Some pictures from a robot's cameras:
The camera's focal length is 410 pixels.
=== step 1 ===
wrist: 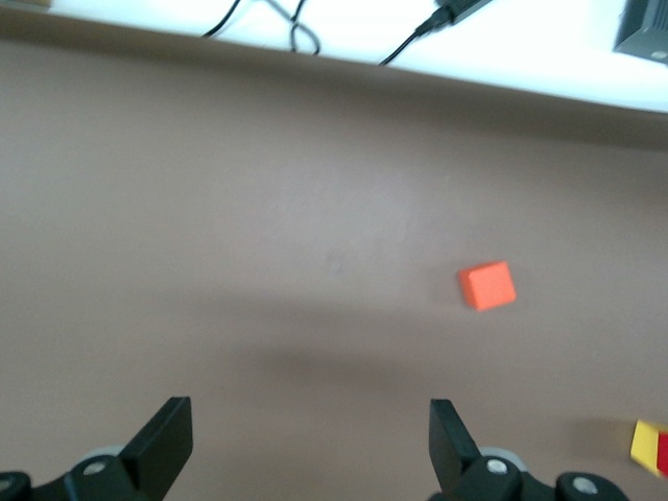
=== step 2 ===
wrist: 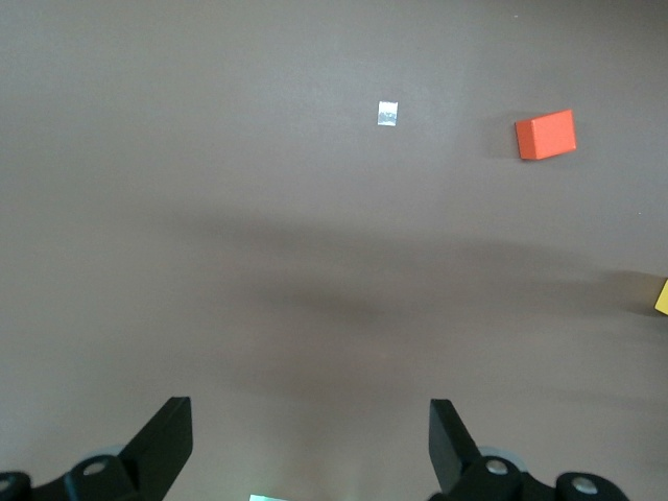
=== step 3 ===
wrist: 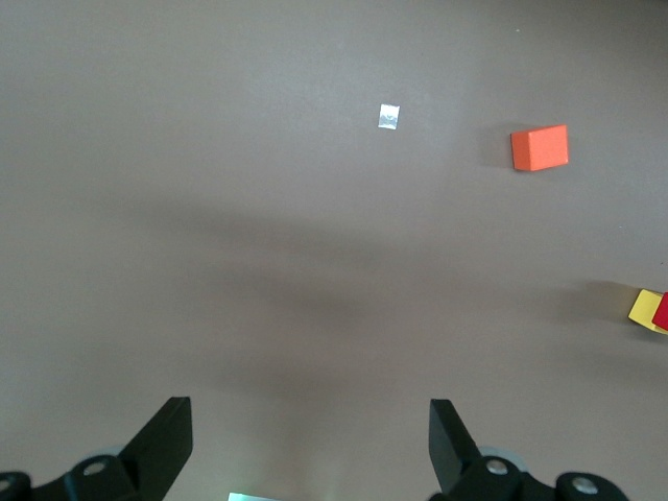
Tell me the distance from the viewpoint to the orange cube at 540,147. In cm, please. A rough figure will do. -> 50 cm
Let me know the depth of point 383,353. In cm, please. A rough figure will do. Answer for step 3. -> 62 cm
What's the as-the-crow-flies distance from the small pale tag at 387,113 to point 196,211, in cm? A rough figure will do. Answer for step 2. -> 29 cm
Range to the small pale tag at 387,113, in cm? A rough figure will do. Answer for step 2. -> 53 cm
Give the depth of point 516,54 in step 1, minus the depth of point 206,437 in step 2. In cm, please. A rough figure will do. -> -9 cm
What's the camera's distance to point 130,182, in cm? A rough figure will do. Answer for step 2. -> 55 cm
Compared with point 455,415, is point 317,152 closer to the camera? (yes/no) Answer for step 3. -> no
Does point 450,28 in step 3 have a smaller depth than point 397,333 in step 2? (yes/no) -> yes
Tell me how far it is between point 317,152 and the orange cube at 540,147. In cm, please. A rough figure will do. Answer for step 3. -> 28 cm
